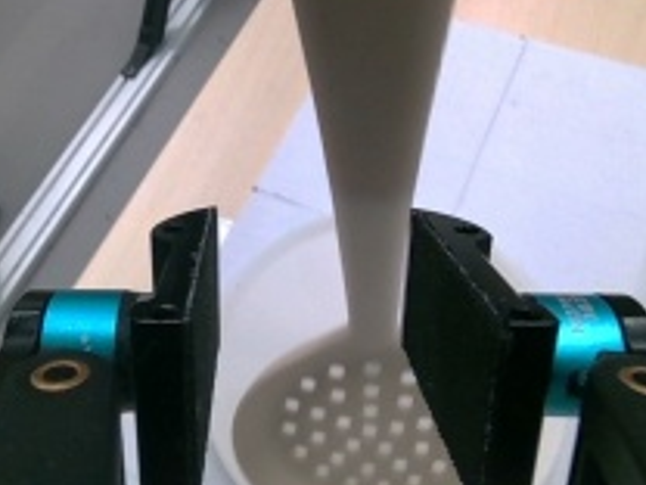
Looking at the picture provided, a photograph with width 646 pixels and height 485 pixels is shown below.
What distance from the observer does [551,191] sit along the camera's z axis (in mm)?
457

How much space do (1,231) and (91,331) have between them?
125.8cm

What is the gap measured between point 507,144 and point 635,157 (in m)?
0.08

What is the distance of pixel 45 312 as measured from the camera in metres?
0.08

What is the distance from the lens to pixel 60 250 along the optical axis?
118.3 centimetres

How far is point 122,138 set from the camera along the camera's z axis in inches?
50.75

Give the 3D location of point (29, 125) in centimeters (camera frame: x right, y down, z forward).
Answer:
(-59.6, -23.7, 130.7)

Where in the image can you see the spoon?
[374,94]

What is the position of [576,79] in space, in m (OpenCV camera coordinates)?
(0.177, -0.116, 0.497)

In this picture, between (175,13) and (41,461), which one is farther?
(175,13)

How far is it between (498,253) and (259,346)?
15.7 cm

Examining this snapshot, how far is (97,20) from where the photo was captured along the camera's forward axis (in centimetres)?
143.0

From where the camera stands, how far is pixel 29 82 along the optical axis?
4.455 feet

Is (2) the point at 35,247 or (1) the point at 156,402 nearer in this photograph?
(1) the point at 156,402

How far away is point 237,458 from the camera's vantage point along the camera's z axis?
1.217ft

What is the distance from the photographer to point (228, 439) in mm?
377

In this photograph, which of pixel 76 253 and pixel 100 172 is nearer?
pixel 76 253

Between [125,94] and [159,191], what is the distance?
0.92 meters
